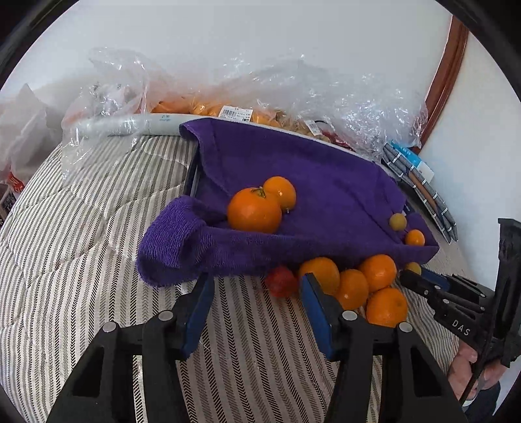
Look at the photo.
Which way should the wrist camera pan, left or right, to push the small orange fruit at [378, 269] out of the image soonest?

Left

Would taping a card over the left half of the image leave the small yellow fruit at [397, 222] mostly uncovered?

Yes

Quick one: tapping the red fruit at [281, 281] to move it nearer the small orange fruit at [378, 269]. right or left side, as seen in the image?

Left

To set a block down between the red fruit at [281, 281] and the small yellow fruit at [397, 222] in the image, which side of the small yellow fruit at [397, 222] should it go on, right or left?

Left

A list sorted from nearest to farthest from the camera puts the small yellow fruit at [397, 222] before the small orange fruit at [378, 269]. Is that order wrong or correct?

Wrong

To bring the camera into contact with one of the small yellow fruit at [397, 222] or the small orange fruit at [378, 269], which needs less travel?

The small orange fruit

